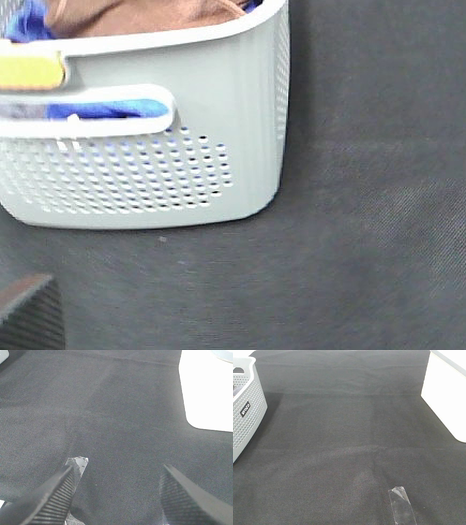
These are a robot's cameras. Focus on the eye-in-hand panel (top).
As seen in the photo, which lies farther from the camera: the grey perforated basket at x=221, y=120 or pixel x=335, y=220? pixel x=335, y=220
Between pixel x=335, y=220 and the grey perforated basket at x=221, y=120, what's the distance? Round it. 14 centimetres
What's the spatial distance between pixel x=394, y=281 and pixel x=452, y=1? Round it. 37 centimetres
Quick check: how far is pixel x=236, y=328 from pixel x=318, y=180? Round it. 14 centimetres
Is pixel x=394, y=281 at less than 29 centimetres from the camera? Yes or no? no
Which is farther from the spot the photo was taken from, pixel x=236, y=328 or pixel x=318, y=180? pixel x=318, y=180
